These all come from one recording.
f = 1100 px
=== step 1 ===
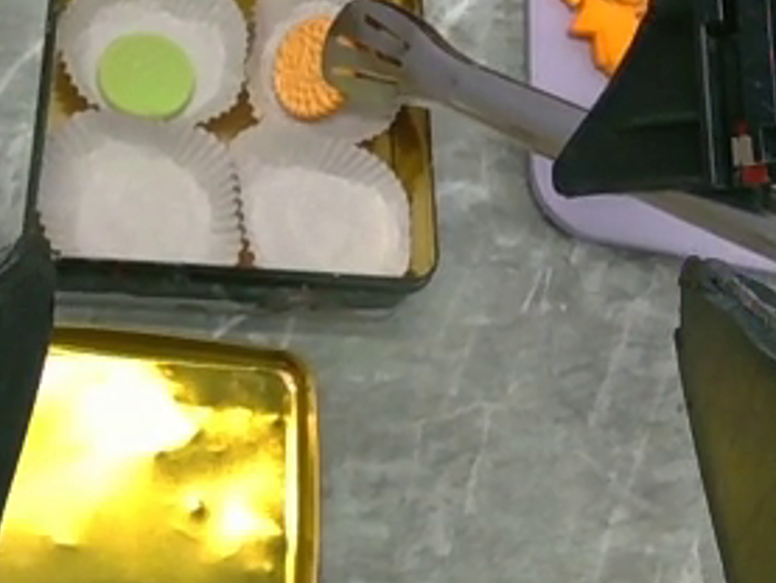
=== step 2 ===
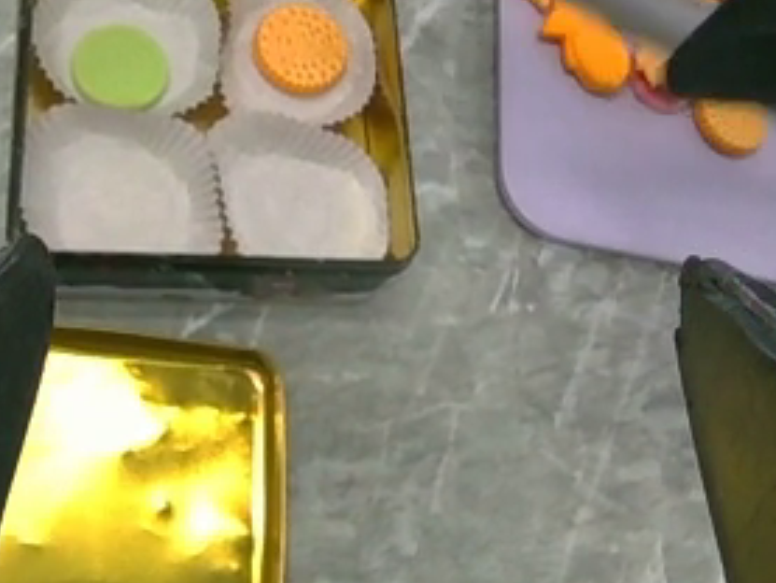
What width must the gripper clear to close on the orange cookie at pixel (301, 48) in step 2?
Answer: approximately 4.7 centimetres
